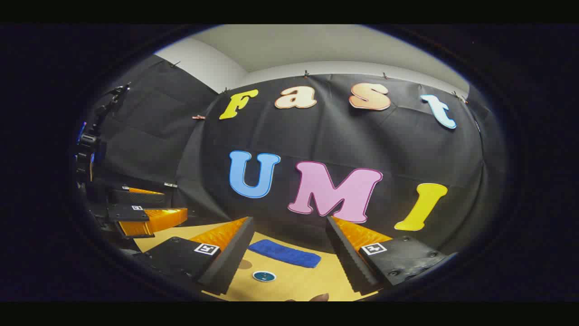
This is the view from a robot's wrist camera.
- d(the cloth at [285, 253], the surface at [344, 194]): 19.4 in
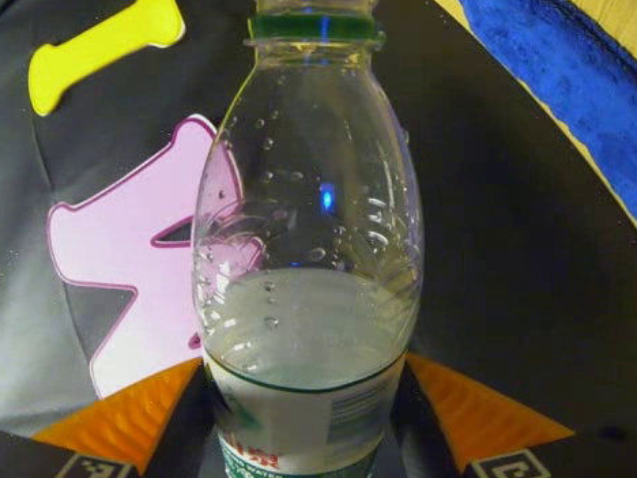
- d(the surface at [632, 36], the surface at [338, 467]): 12.6 in
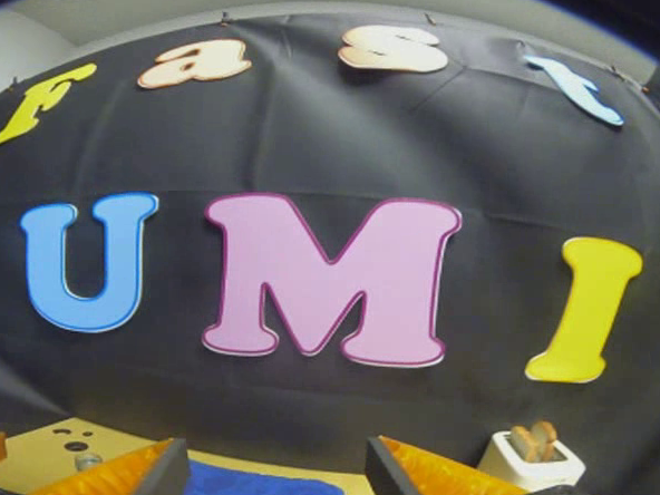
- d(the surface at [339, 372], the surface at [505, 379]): 11.3 in
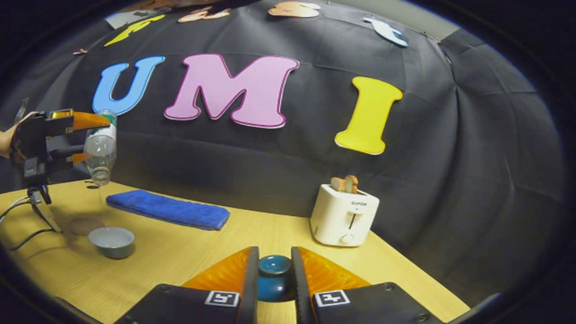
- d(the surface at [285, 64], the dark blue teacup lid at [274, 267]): 25.4 in
